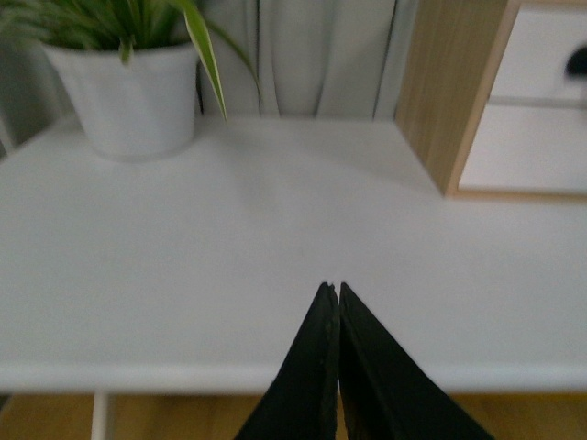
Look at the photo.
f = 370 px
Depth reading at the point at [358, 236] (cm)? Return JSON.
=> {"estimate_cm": 36.5}
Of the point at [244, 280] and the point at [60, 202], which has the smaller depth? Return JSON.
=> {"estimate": "point at [244, 280]"}
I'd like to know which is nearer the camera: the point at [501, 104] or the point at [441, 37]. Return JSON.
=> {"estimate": "point at [501, 104]"}
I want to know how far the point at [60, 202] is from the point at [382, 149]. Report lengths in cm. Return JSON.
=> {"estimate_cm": 42.2}
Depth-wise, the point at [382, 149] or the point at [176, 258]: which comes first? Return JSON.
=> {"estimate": "point at [176, 258]"}
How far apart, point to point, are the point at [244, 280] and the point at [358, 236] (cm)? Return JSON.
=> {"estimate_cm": 12.6}
